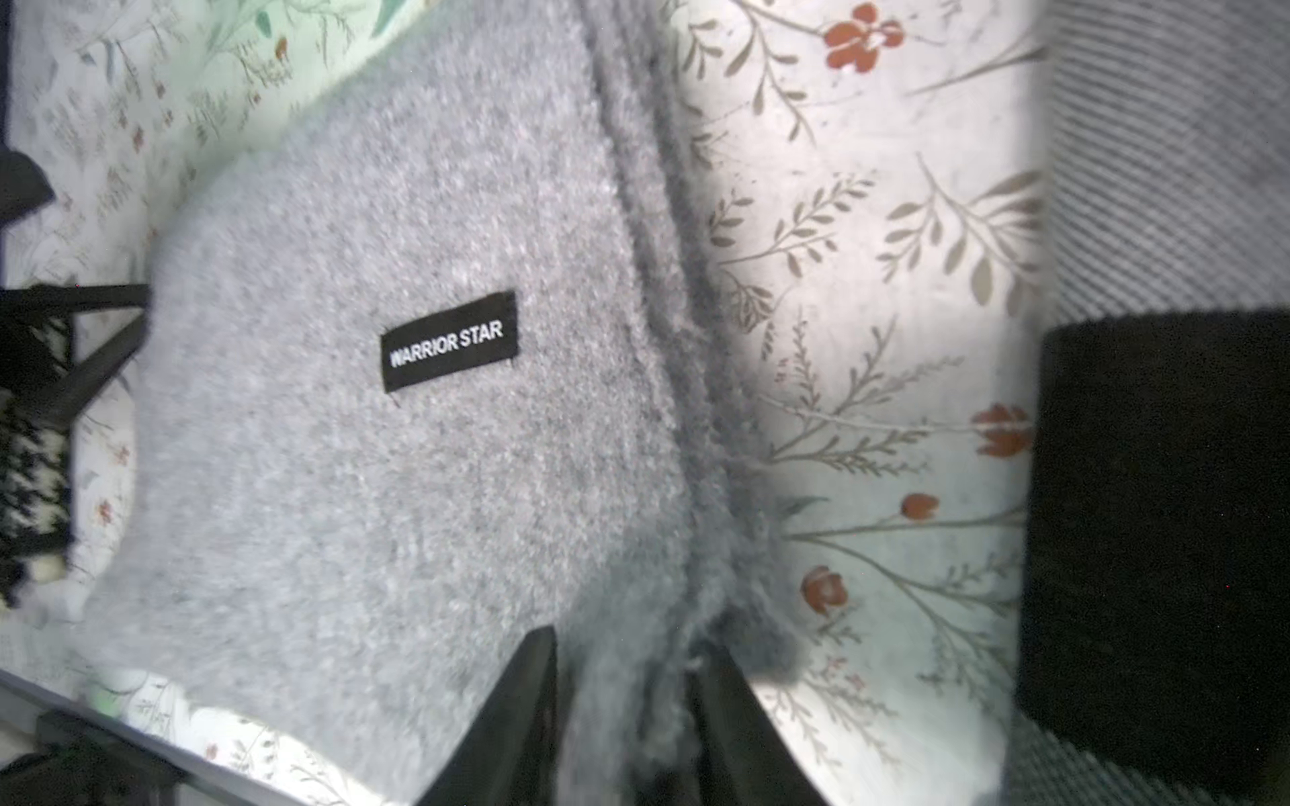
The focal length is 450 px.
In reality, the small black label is 0.7 inches wide.
